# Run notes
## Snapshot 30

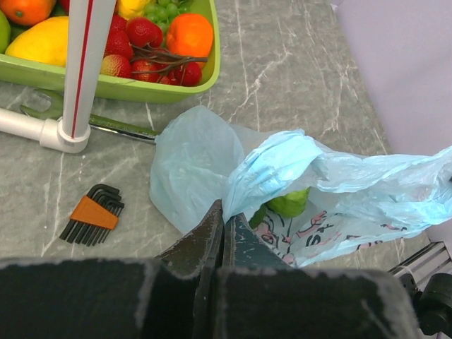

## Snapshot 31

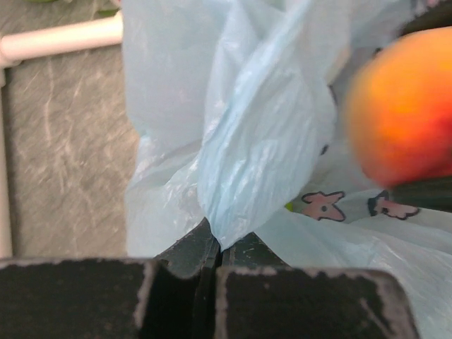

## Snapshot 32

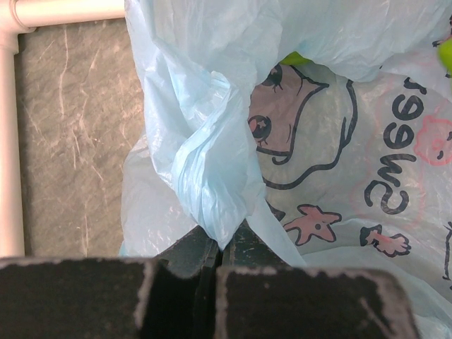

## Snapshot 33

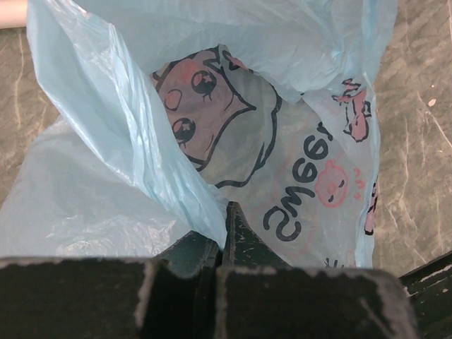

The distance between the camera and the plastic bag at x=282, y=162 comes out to 29.4 centimetres.
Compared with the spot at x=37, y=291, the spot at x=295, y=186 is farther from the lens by 25.8 centimetres.
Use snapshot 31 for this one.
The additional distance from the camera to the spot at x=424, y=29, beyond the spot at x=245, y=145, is 3.0 centimetres.
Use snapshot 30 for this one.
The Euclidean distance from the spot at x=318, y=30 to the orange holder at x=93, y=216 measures 69.2 centimetres.
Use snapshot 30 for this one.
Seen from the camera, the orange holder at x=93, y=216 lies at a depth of 37.0 centimetres.
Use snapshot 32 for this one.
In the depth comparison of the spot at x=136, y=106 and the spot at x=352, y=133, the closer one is the spot at x=352, y=133.
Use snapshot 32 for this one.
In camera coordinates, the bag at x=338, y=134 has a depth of 27.4 centimetres.
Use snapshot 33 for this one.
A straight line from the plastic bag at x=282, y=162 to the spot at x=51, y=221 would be 21.5 centimetres long.
